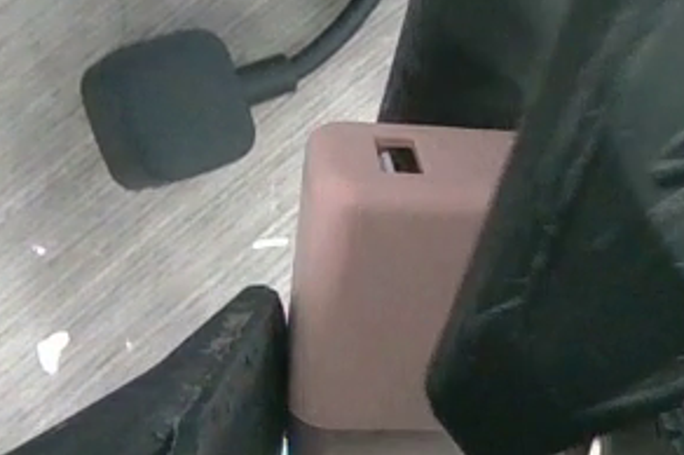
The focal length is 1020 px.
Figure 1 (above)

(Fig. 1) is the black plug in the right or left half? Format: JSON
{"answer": "left"}
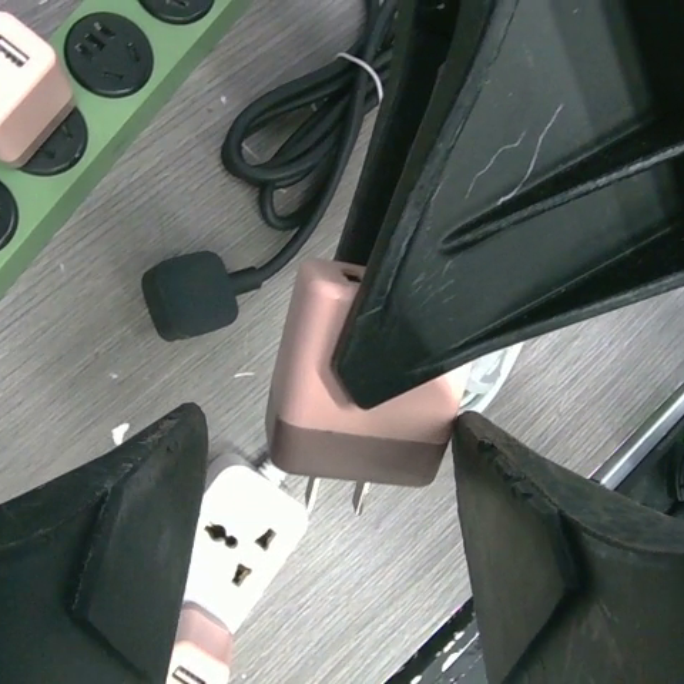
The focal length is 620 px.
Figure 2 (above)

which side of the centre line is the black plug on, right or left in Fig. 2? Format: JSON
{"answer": "left"}
